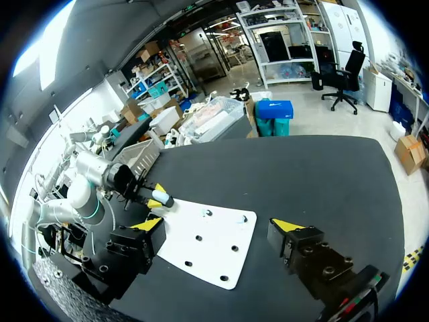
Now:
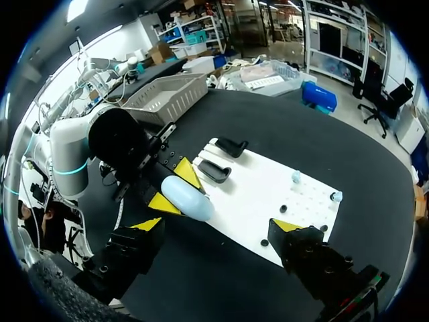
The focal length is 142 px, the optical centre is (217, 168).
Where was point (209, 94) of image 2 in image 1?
[160, 156]
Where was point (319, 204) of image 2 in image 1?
[232, 229]
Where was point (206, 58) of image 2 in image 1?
[169, 109]
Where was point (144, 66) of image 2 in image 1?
[119, 128]
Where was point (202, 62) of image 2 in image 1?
[167, 115]
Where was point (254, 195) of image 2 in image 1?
[182, 232]
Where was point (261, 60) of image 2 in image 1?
[213, 98]
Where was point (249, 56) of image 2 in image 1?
[211, 92]
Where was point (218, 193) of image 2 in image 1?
hidden
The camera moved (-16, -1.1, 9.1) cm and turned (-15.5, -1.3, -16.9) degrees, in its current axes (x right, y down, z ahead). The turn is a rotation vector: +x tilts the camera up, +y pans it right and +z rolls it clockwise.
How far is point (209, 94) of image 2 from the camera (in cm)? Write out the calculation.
Match in image 1: (160, 156)
Lens distortion: too large to triangulate
Depth ≈ 46.8 cm
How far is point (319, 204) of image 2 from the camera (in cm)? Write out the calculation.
Match in image 1: (232, 229)
Lens distortion: too large to triangulate
Depth ≈ 18.7 cm
